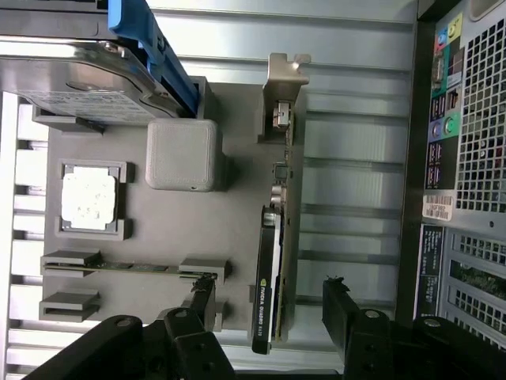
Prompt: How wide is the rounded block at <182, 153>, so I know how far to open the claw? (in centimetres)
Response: About 2.8 centimetres.

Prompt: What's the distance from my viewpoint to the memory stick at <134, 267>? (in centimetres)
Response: About 25.1 centimetres.

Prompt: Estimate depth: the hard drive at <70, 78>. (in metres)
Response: About 0.143 metres.

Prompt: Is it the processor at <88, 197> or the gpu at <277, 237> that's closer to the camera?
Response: The gpu.

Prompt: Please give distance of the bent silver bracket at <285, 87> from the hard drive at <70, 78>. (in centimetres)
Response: About 10.1 centimetres.

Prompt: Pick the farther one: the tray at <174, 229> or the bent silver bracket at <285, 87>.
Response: The tray.

